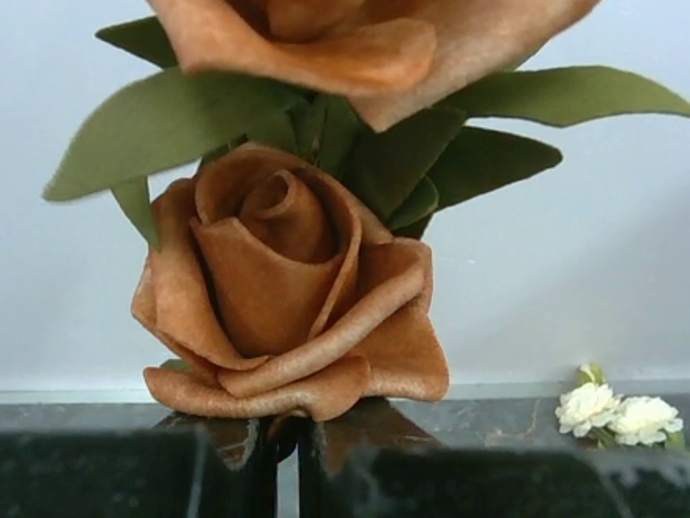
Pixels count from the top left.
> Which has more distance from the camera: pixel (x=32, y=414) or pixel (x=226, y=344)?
pixel (x=32, y=414)
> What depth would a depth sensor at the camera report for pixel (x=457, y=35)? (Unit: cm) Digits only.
7.4
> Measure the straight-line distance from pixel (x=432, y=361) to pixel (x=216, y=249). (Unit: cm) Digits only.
4.0
